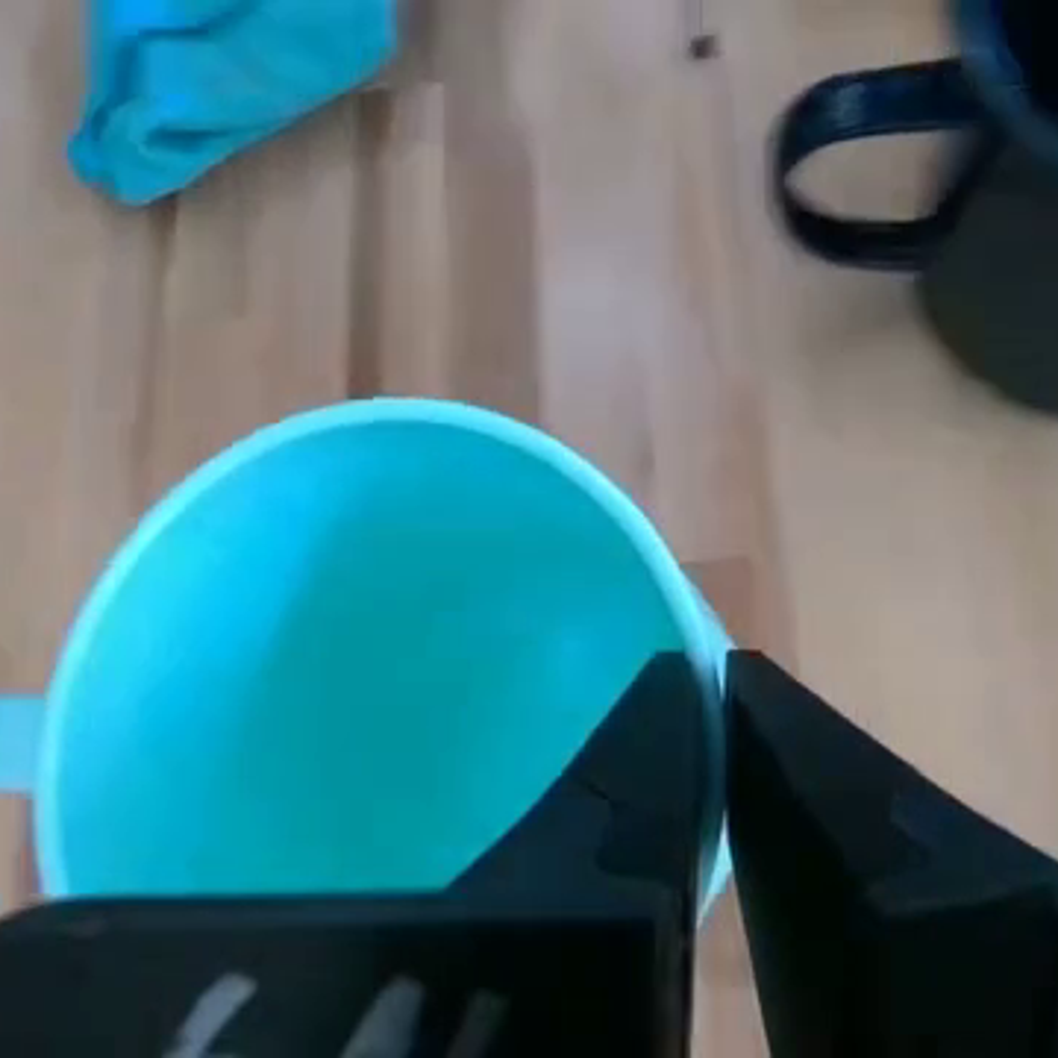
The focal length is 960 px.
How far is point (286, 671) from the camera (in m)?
0.14
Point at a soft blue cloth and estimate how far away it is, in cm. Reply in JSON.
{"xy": [213, 69], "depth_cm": 43.1}
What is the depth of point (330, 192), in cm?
44.8
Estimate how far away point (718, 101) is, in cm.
43.8
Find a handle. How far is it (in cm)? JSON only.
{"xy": [891, 101], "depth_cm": 18.0}
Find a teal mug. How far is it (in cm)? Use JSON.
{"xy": [383, 612], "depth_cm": 14.2}
